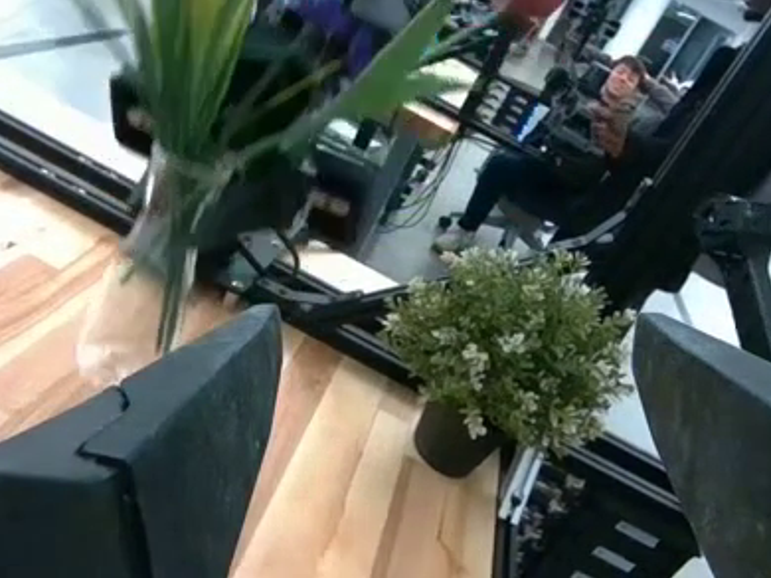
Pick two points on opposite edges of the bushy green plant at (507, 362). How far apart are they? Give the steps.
Actual size: about 14.4 cm
Opposite edges: (504, 431), (514, 253)
Apparent size = sqrt((514 - 504)^2 + (431 - 253)^2) = 178 px
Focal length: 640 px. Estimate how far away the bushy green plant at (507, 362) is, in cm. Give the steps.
Depth = focal length * actual size / apparent size = 640 * 14.4 / 178 = 51.8 cm
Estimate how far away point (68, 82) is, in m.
2.803
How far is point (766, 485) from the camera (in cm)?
7.4
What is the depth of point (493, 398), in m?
0.490
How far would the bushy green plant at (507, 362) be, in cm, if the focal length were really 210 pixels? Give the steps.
Depth = focal length * actual size / apparent size = 210 * 14.4 / 178 = 17.0 cm
